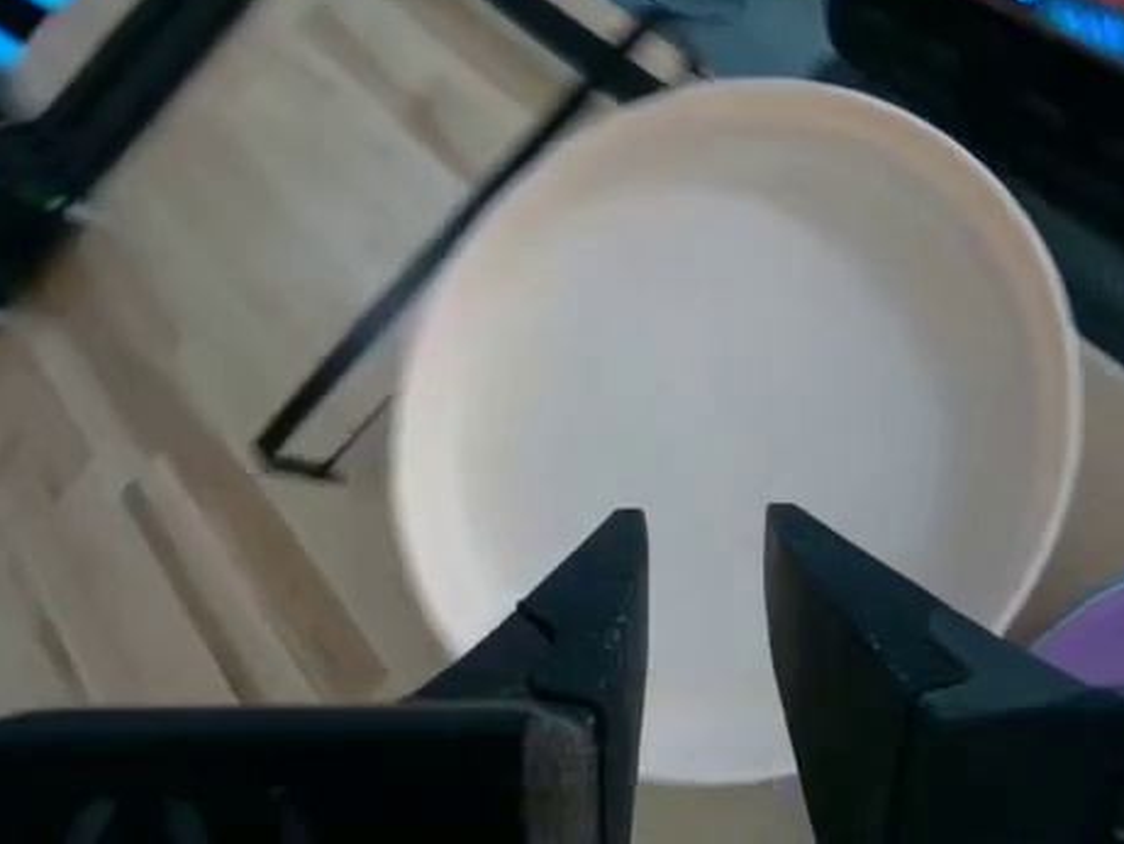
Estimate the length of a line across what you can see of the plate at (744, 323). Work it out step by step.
Real size ~ 18.5 cm
Opposite edges: (465, 242), (1019, 602)
Size in the image = sqrt((1019 - 465)**2 + (602 - 242)**2) = 661 px
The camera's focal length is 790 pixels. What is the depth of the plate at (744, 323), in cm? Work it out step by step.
Depth = focal length * real size / size in the image = 790 * 18.5 / 661 = 22.1 cm
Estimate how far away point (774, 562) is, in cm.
9.7
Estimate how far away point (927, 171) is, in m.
0.207
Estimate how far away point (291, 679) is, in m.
0.452
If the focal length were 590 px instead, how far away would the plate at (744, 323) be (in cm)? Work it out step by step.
Depth = focal length * real size / size in the image = 590 * 18.5 / 661 = 16.5 cm
